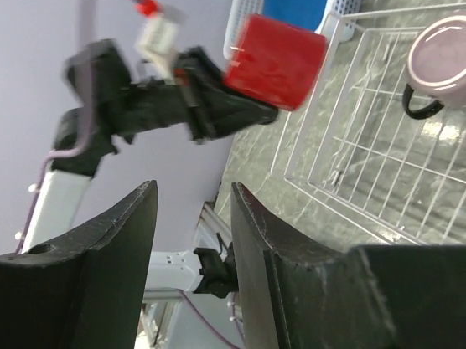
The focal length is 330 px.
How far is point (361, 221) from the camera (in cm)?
51.5
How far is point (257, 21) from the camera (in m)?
0.34
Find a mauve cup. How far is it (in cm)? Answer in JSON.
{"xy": [437, 56], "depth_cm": 32.6}
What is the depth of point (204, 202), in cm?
98.5
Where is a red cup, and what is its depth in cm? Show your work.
Location: (277, 60)
Opposite edges: (237, 47), (316, 78)
Span in the image = √((316 − 237)² + (78 − 47)²) = 85 px
Real span ≈ 8.9 cm
Distance from the camera = focal length × real span ÷ span in the image = 330 × 8.9 ÷ 85 = 34.6 cm
